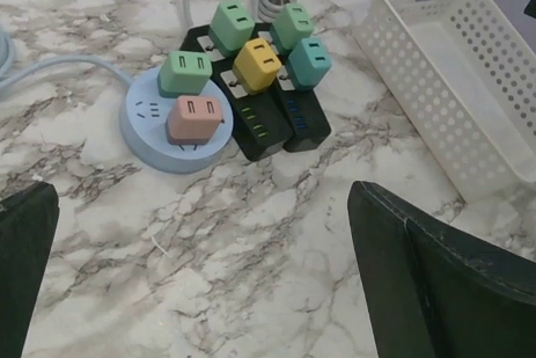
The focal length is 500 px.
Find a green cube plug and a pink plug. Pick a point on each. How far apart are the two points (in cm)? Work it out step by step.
Green cube plug: pixel (185, 72), depth ≈ 45.5 cm
Pink plug: pixel (195, 118), depth ≈ 43.2 cm
Difference in the image plane ≈ 4.4 cm
Depth difference = 45.5 - 43.2 = 2.3 cm
Distance = √(difference in the image plane² + depth difference²) = √(4.4² + 2.3²) = 5.0 cm
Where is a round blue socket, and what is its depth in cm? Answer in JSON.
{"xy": [175, 159], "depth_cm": 46.0}
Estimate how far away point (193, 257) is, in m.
0.447
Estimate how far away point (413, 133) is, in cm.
64.0
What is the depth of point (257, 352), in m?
0.423
